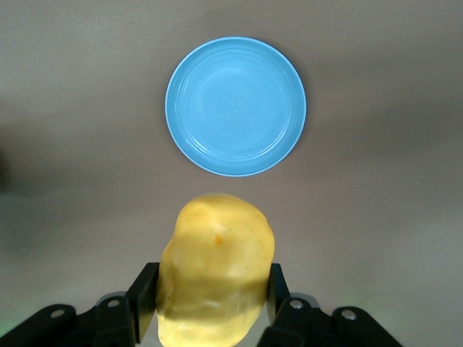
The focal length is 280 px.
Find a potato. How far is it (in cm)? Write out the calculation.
Location: (218, 256)
Opposite edges: (160, 266), (268, 279)
Apparent size = sqrt((268 - 160)^2 + (279 - 266)^2) = 109 px
True size: about 5.4 cm
Distance from the camera = focal length * true size / apparent size = 280 * 5.4 / 109 = 13.9 cm
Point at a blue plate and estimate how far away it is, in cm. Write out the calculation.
Location: (235, 97)
Opposite edges: (165, 106), (305, 106)
Apparent size = 305 - 165 = 140 px
True size: about 19.7 cm
Distance from the camera = focal length * true size / apparent size = 280 * 19.7 / 140 = 39.4 cm
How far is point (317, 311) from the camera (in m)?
0.114
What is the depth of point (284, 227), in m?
0.504
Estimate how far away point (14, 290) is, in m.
0.620
